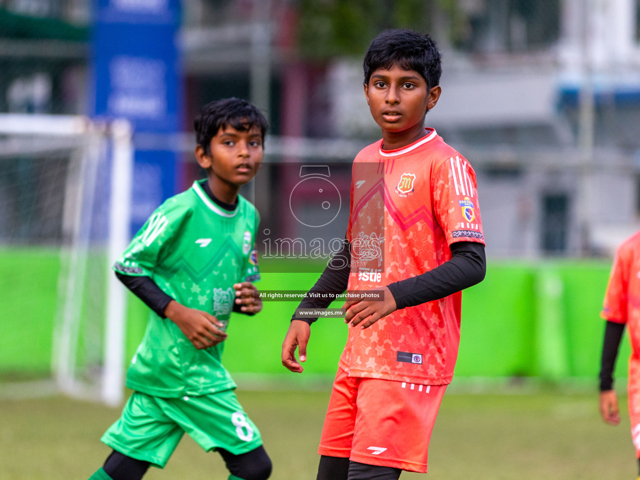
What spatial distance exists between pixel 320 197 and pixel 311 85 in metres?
36.3

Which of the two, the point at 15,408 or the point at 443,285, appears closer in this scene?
the point at 443,285

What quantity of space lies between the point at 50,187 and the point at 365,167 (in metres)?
14.5

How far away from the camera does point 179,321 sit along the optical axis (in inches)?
253

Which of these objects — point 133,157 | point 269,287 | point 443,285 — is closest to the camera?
point 443,285

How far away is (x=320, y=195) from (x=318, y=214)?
0.07 m

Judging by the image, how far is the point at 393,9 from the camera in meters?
29.8

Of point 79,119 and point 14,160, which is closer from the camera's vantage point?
point 79,119

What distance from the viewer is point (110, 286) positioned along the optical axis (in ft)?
51.1

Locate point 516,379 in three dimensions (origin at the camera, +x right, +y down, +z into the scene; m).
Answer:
(2.03, 1.44, 18.58)

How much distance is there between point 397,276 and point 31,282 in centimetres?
1311

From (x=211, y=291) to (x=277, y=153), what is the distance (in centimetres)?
1316

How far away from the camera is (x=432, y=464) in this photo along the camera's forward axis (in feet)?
37.4

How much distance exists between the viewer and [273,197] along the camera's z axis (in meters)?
37.6

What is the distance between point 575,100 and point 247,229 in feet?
74.5

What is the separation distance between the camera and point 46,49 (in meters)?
25.9

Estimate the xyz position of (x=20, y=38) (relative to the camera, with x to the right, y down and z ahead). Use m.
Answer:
(-4.86, -3.27, 29.25)

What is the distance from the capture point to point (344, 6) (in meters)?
30.4

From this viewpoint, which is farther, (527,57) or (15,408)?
(527,57)

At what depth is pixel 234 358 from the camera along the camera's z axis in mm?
18047

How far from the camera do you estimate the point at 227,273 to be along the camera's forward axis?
272 inches

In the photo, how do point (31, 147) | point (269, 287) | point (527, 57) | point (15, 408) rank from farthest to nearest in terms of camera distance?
1. point (527, 57)
2. point (31, 147)
3. point (15, 408)
4. point (269, 287)

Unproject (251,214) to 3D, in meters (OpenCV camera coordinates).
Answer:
(-0.28, -0.10, 7.26)
